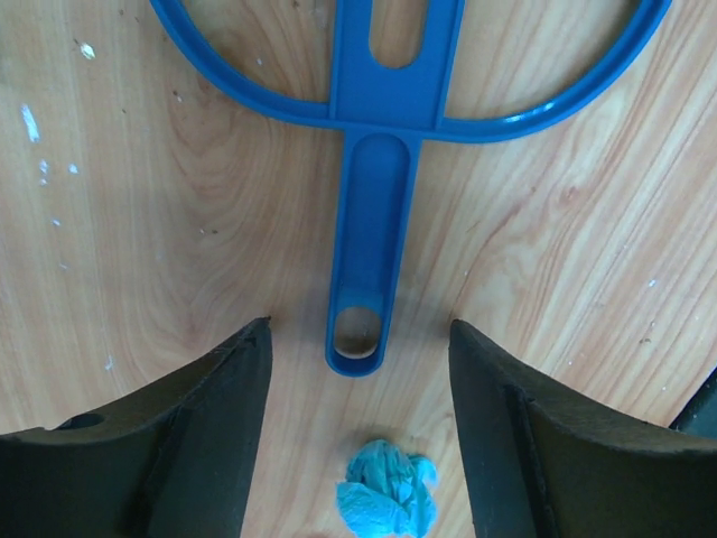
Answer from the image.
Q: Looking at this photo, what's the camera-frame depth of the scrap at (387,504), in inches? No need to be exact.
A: Around 6 in.
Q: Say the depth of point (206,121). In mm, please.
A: 118 mm, roughly.
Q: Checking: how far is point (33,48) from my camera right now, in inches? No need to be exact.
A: Somewhere near 4 in.
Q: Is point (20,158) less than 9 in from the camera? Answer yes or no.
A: yes
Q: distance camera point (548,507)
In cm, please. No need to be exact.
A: It's 7 cm away.
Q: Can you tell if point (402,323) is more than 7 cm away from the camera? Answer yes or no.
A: yes
